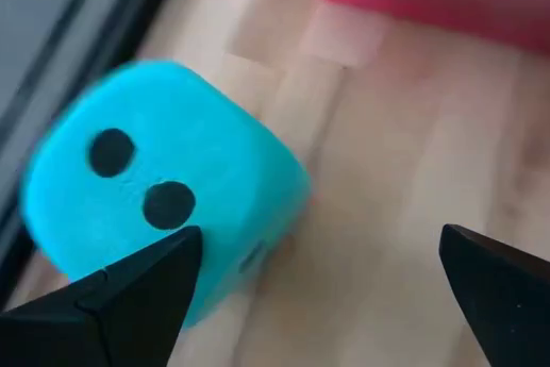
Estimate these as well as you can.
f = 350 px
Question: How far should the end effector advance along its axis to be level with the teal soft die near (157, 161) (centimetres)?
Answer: 0.7 cm

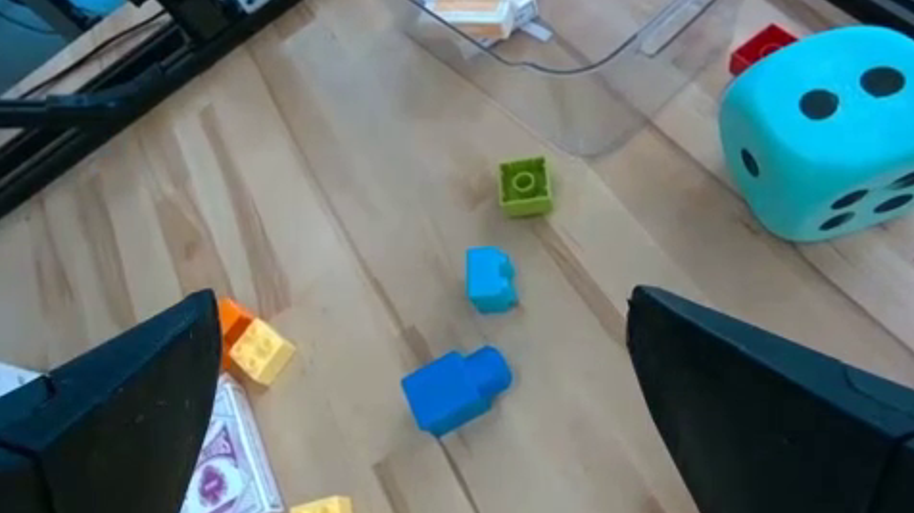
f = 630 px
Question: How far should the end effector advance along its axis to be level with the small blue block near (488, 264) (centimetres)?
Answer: 24.5 cm

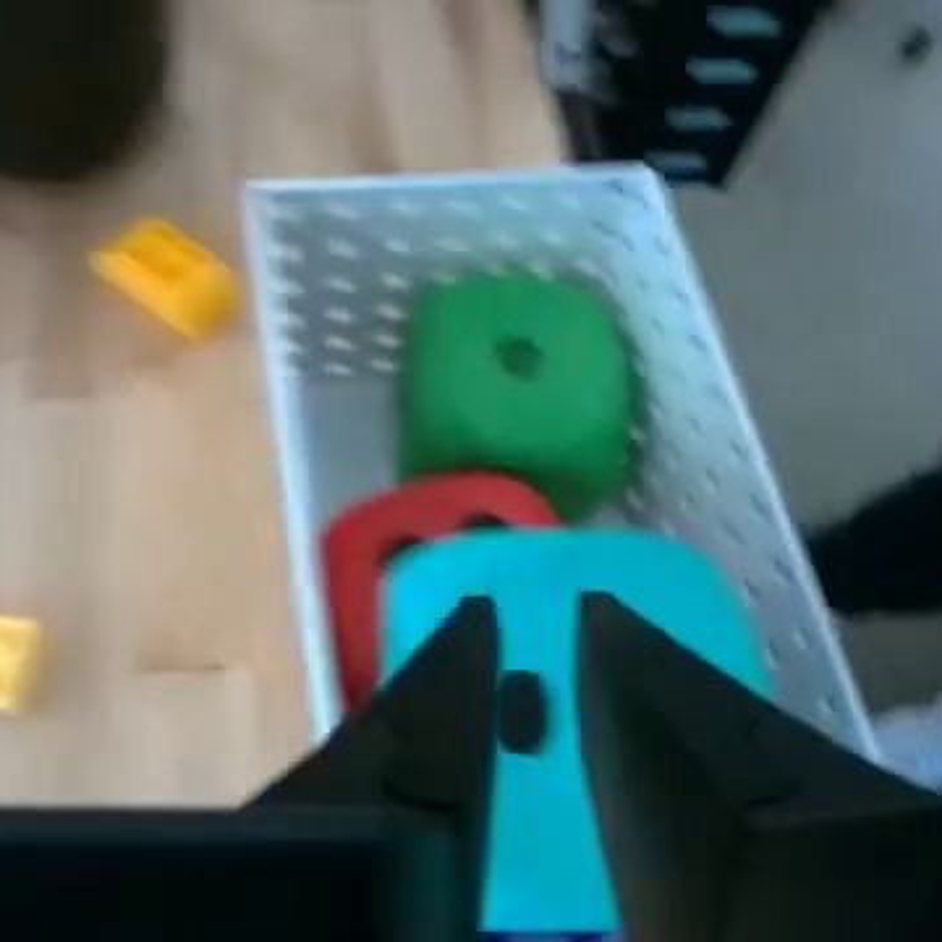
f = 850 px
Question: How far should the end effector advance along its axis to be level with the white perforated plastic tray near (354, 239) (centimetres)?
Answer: 21.0 cm

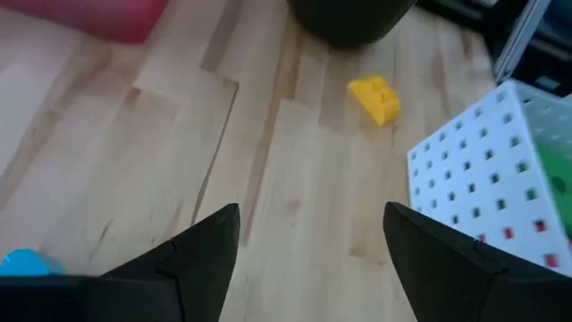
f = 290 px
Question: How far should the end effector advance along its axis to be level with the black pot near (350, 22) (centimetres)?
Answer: 25.2 cm

